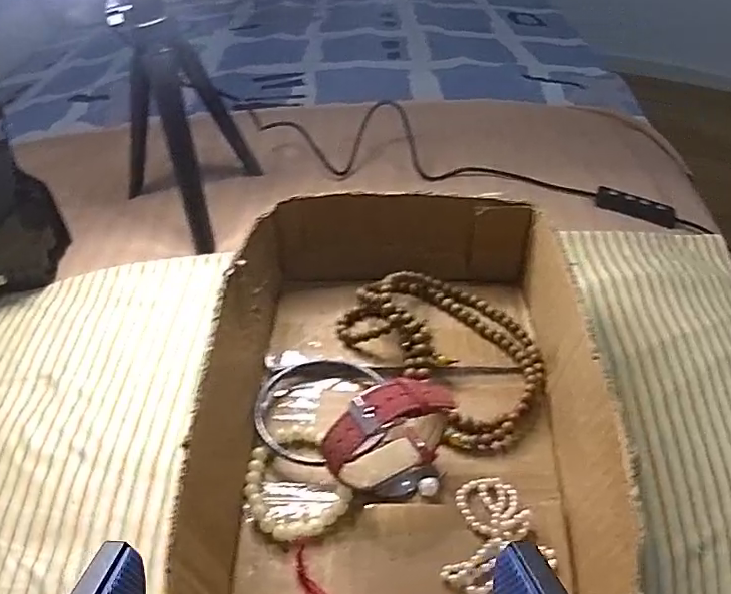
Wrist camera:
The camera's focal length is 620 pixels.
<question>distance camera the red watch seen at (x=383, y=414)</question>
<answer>252 mm</answer>
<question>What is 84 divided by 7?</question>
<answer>It is 12.</answer>
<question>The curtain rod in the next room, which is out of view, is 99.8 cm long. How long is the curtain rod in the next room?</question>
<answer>The curtain rod is 99.8 cm long.</answer>
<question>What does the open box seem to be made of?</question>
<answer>It seems to be made of cardboard.</answer>
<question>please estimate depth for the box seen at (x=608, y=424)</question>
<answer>247 mm</answer>
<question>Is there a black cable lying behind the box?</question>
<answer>Yes, a black cable runs across the surface behind the box.</answer>
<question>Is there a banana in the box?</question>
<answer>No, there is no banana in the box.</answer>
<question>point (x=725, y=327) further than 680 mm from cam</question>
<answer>No</answer>
